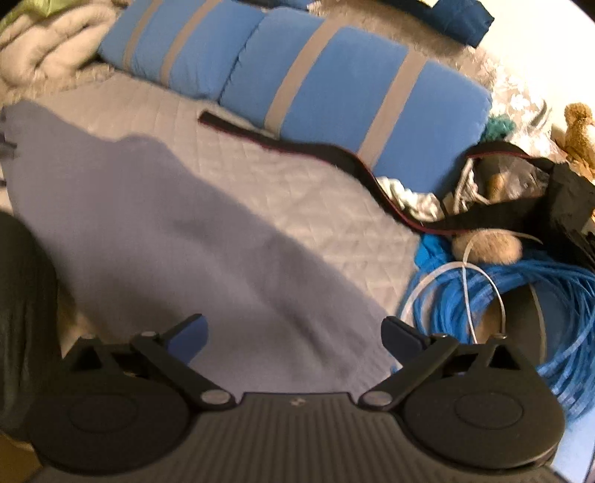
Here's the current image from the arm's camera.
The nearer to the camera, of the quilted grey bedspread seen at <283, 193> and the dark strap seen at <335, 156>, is the quilted grey bedspread.
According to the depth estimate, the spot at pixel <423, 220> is 47.0 cm from the camera.
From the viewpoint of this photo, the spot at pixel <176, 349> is 9.1 cm away.
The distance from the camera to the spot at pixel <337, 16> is 52.4 cm.
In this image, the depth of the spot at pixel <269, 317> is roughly 23.2 cm.
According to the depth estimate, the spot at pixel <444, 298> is 34.5 cm from the camera.
